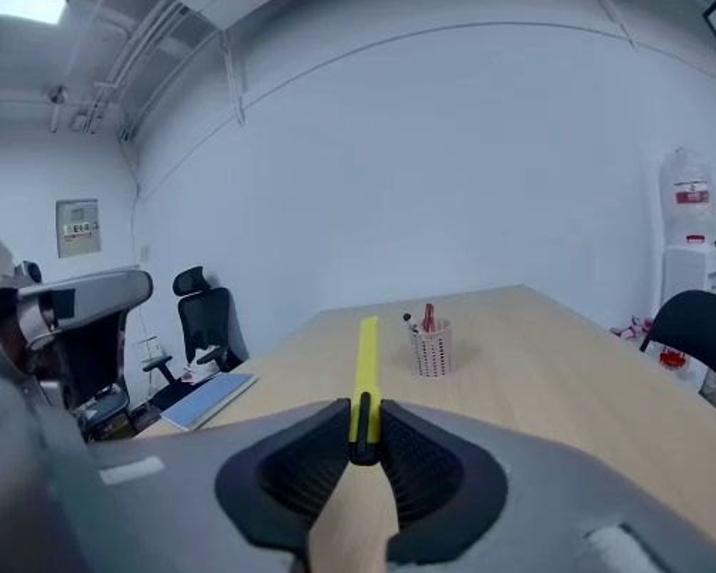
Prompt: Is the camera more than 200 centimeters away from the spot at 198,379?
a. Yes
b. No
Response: b

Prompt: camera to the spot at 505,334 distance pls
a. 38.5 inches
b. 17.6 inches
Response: b

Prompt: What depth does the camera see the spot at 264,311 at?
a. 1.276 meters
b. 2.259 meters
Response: a

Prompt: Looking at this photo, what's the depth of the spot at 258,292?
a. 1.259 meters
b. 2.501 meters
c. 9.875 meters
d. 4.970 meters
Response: a

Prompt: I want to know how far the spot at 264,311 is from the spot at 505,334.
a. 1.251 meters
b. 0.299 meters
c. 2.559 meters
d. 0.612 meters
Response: a

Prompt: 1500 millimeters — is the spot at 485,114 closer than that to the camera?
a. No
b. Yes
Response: b

